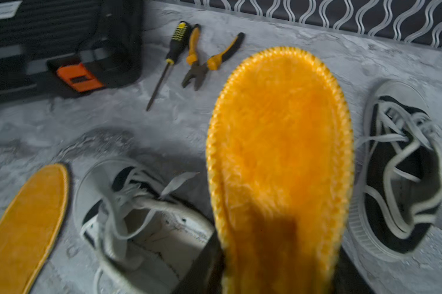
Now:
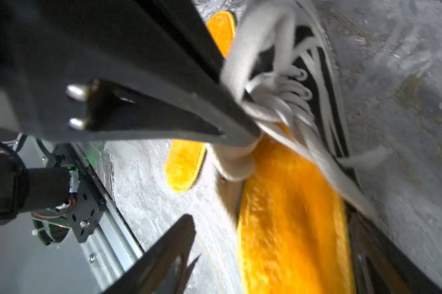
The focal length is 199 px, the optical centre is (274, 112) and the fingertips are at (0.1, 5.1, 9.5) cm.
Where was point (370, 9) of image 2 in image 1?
[190, 153]
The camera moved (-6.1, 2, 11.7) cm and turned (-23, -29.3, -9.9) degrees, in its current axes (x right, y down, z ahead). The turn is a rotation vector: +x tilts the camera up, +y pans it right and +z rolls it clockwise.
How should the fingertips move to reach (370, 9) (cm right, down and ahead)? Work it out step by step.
Same point in image 1: (190, 153)
Lens distortion: small
With the camera's turn undone = (190, 153) rotated by (23, 29.3, 9.9) degrees = (299, 65)
Disparity in x = 299 - 370 = -71 px
Pixels from centre = 299 - 274 = 25 px
Depth = (focal length * move right - pixels from centre * move ahead) / disparity = (199 * (-6.1) - 25 * 11.7) / (-71) = (-1213.9 - 292.5) / (-71) = -1506.4 / (-71) = 21.2 cm
Right of the camera ~ 10.3 cm
Down from the camera ~ -10.3 cm
From the fingertips = (right, down, depth) - fingertips = (10.3, -10.3, 21.2) - (0.1, 5.1, 9.5) = (10.2, -15.4, 11.7) cm
Is that point where the fingertips would close? no
